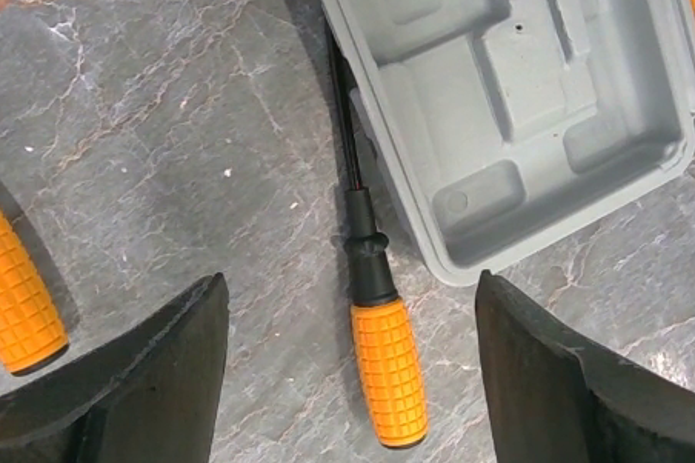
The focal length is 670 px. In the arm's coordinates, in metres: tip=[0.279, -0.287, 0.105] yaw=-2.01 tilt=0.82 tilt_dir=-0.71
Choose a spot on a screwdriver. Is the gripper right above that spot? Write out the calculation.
Screwdriver: pixel (377, 331)
Where the gripper would land: (281, 238)
Offset right in the image ≈ 0.031 m
Offset up in the image ≈ -0.032 m
Image right, in the arm's axes = (cos(yaw), sin(yaw)) = (cos(-2.01), sin(-2.01)) = (-0.425, -0.905)
Image up, in the arm's axes = (-sin(yaw), cos(yaw)) = (0.905, -0.425)
Move = offset right * image right + offset up * image up = 0.031 * (-0.425, -0.905) + (-0.032) * (0.905, -0.425) = (-0.042, -0.014) m
Target = tip + move = (0.279, -0.287) + (-0.042, -0.014) = (0.237, -0.301) m
Distance to move = sqrt((-0.042)^2 + (-0.014)^2) = 0.044 m
Lined up (within 0.02 m)? 0.044 >= 0.02, so no
